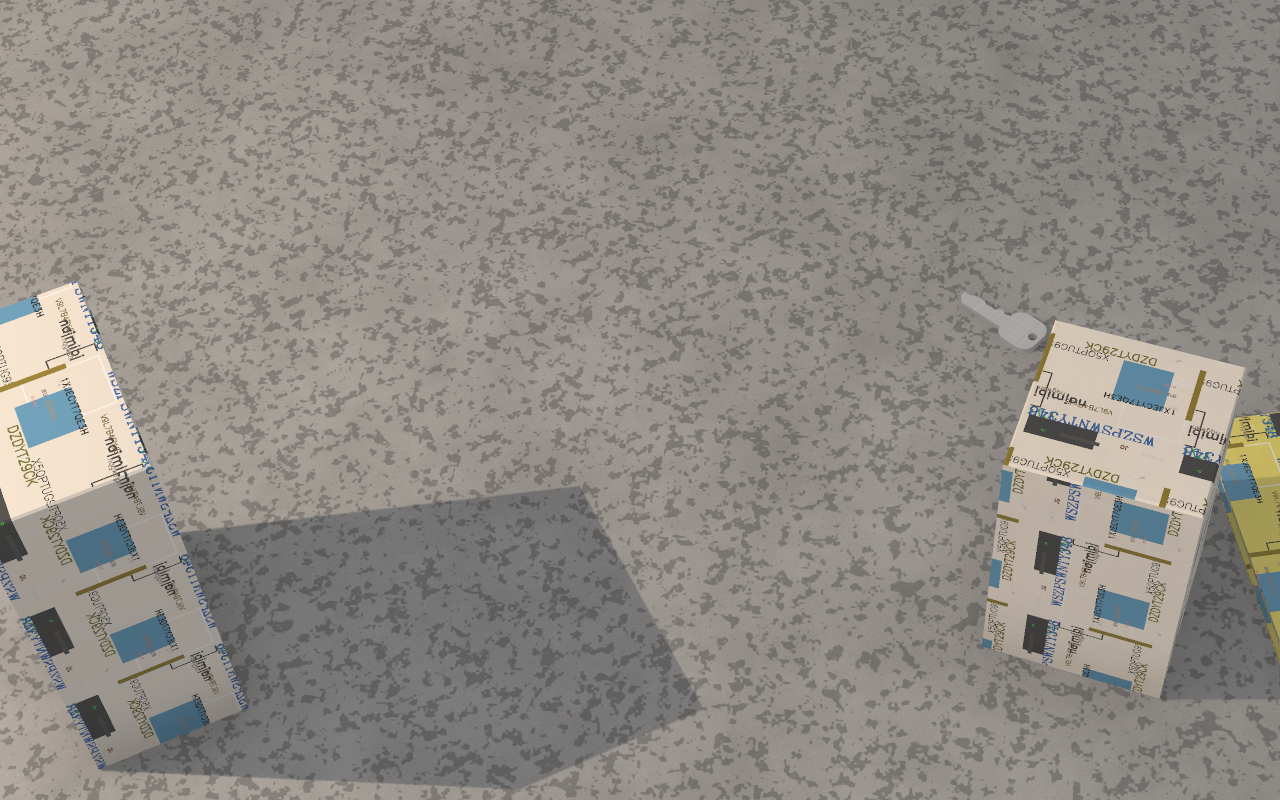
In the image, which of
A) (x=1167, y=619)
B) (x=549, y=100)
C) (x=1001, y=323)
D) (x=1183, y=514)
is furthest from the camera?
(x=549, y=100)

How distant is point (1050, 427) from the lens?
77.8cm

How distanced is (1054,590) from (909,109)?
321 millimetres

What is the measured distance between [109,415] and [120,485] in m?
0.029

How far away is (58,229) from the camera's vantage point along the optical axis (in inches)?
40.98

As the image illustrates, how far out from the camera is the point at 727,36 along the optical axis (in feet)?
3.598

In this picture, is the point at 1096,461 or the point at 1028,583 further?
the point at 1028,583

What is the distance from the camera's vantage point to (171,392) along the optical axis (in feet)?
3.193

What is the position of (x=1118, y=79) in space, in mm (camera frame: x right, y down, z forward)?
(233, -156, 1060)

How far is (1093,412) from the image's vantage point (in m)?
0.781

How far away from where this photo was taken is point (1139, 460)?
0.767m

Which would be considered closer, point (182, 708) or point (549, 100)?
point (182, 708)

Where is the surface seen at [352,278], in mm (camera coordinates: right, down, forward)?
(-134, -56, 1010)

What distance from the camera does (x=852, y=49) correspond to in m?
1.085

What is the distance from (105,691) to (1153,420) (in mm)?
401

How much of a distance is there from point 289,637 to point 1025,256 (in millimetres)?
373

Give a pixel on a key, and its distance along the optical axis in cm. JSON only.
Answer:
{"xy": [1008, 325], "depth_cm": 96.4}

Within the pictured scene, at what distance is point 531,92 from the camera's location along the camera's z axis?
1080 millimetres
